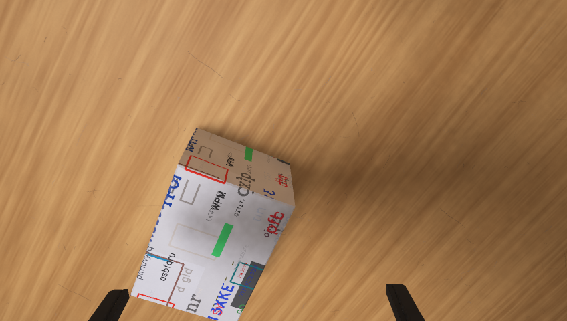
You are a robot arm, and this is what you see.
Is the box at pixel <216, 228> left or right of the robot hand? Answer in JSON. -> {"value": "left"}
What is the full left/right, up/down, forward/back move of the jaws toward the point at <226, 47>? Answer in centimetres. No need to be exact. Answer in JSON. Positive means right and down and forward. -> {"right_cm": -2, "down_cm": -8, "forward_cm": 11}
what's the side-to-side gap from the fingers to the point at <25, 49>
Answer in centimetres. No need to be exact. Answer in JSON. Use signs: + is right. -> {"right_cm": -13}
Report the horizontal and vertical correction that brings the gripper in line with the point at <267, 11>. Answer in centimetres. No need to be exact. Answer in JSON. Count right and down as positive. -> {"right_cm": 0, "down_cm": -10}
According to the camera on the gripper, do we move up or down to point at the point at <25, 49>? Answer in JSON. -> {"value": "up"}
